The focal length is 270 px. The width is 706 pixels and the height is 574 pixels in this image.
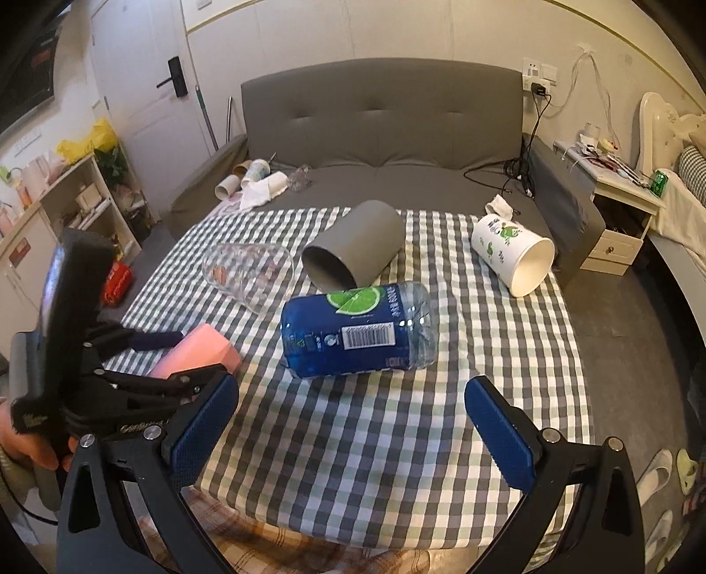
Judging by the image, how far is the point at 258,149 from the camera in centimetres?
103.2

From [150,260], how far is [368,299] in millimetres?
1722

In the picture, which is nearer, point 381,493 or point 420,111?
point 381,493

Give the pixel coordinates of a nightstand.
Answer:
[617, 212]

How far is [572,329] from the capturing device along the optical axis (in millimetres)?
220

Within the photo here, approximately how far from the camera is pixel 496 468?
0.154 metres

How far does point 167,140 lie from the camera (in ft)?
3.741

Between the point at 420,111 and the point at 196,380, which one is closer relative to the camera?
the point at 196,380

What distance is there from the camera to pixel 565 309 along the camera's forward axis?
0.778ft

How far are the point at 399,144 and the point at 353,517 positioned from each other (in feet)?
3.558

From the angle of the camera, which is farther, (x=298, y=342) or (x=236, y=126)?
(x=236, y=126)

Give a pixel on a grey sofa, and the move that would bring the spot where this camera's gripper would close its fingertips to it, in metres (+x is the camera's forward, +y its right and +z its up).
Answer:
(380, 132), offset (0.775, 0.104, 0.667)

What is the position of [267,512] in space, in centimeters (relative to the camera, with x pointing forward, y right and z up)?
(15.0, -6.5, -16.3)

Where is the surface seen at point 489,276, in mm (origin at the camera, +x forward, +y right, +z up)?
(281, 155, 23)

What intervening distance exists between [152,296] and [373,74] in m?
1.003

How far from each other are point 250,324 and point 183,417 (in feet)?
0.695

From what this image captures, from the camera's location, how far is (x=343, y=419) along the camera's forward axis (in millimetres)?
200

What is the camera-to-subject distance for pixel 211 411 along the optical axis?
0.081m

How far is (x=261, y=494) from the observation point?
0.524 ft
